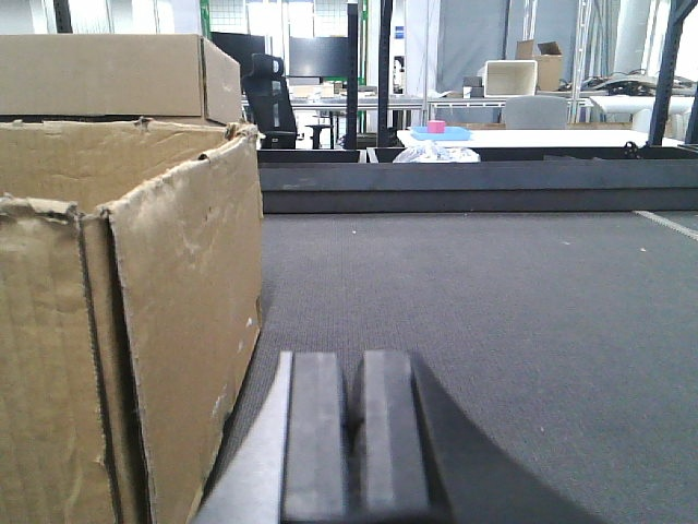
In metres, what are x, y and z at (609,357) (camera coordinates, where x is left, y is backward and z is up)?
(-0.225, -0.472, -0.098)

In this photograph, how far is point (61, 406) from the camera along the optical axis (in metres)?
0.206

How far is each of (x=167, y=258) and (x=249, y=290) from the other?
0.206m

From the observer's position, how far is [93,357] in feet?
0.643

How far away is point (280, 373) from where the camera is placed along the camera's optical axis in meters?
0.102

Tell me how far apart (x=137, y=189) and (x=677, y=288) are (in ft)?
2.020

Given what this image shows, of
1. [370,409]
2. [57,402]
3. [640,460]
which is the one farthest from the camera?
[640,460]

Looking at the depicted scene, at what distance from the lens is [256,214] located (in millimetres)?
464

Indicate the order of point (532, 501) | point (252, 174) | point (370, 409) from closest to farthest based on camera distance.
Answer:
point (532, 501) → point (370, 409) → point (252, 174)

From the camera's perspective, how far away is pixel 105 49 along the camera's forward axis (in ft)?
2.979

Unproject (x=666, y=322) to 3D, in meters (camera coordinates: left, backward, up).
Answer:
(-0.313, -0.537, -0.077)

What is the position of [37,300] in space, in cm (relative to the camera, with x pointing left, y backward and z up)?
(11.0, -19.1, -2.0)

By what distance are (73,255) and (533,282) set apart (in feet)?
1.829

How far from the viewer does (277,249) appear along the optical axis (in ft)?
2.530

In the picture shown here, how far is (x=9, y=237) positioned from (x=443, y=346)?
38.3cm

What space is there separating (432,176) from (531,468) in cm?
66.3

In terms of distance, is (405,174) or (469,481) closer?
(469,481)

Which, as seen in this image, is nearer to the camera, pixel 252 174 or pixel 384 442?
pixel 384 442

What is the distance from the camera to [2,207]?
0.175 m

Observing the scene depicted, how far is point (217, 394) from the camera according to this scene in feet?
1.121

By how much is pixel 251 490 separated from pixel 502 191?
0.942 m

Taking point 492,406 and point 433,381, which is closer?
point 433,381

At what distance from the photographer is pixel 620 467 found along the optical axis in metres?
0.343
